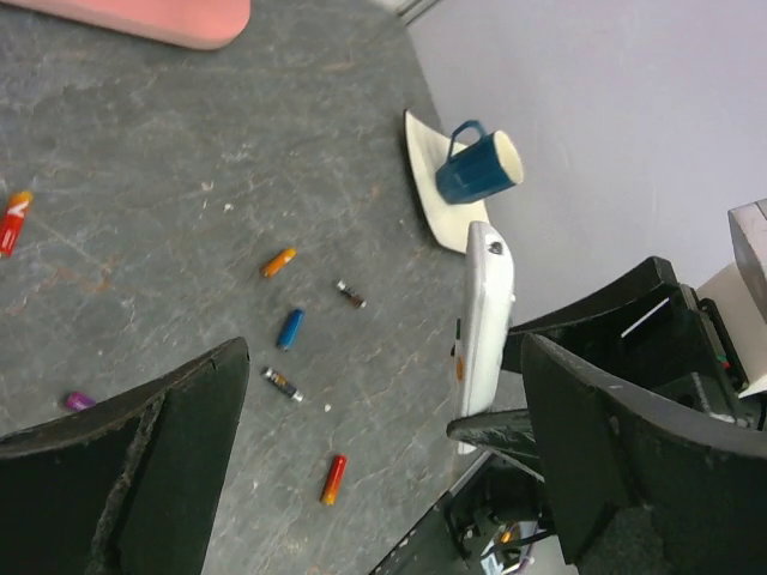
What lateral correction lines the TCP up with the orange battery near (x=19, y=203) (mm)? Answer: 223 mm left.
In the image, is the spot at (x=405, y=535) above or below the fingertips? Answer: Below.
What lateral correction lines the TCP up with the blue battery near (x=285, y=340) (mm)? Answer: 89 mm left.
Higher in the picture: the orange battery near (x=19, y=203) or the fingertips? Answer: The orange battery near (x=19, y=203).
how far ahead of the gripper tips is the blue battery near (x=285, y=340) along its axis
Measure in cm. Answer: 15.0 cm.
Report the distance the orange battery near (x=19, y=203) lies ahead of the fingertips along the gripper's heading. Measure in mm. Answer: 143 mm.
